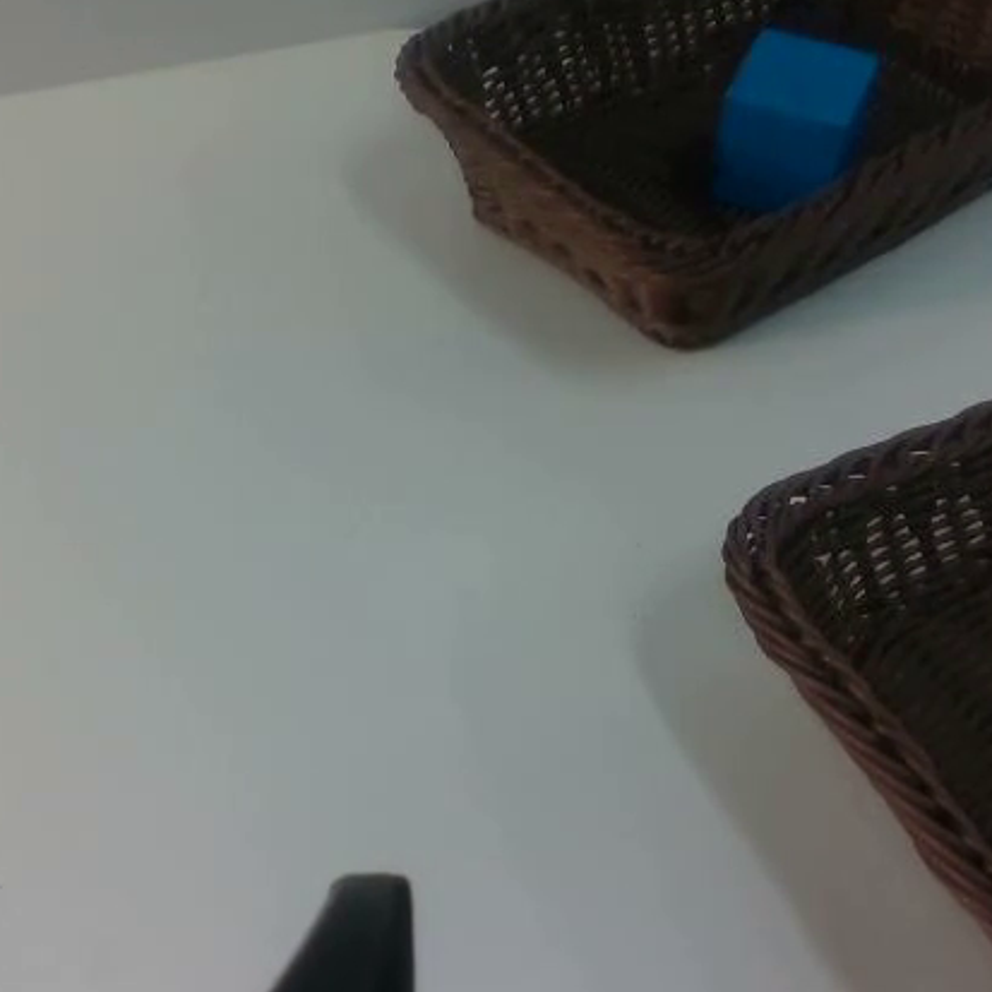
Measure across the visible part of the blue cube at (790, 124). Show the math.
Physical size ≈ 5.5 cm
Endpoints: (722, 107), (859, 143)
Size in the image = √((859 - 722)² + (143 - 107)²) = 142 px
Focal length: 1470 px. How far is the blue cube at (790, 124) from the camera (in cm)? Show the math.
Distance from the camera = focal length · physical size / size in the image = 1470 · 5.5 / 142 = 56.9 cm
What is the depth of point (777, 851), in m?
0.441
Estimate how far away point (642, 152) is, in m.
0.648
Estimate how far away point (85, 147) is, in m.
0.691
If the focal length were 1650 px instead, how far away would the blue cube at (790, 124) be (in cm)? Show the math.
Distance from the camera = focal length · physical size / size in the image = 1650 · 5.5 / 142 = 63.9 cm
